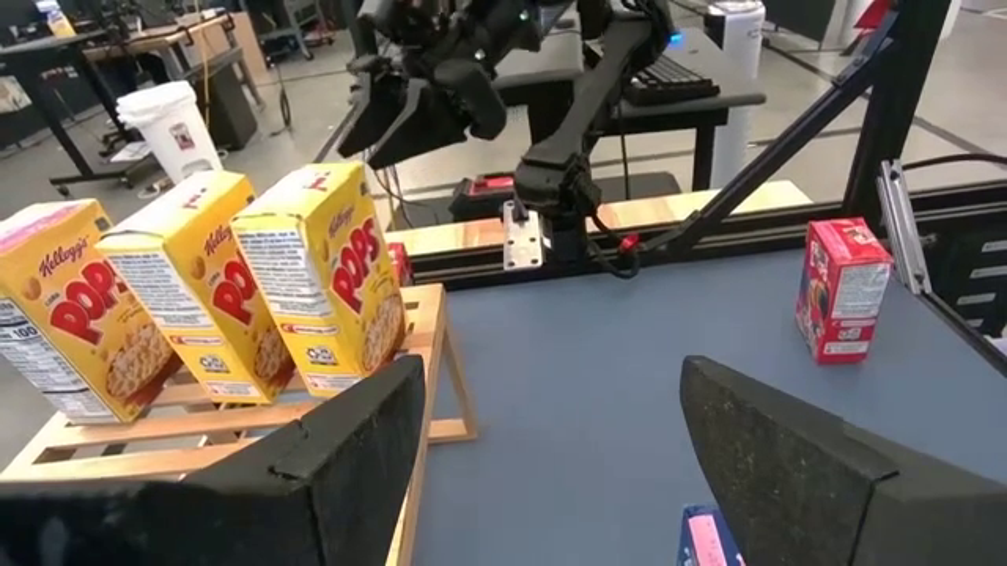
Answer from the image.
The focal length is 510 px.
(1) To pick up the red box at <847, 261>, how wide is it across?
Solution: 0.074 m
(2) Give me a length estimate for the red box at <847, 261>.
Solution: 0.133 m
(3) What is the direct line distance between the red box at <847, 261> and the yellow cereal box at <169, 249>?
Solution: 0.475 m
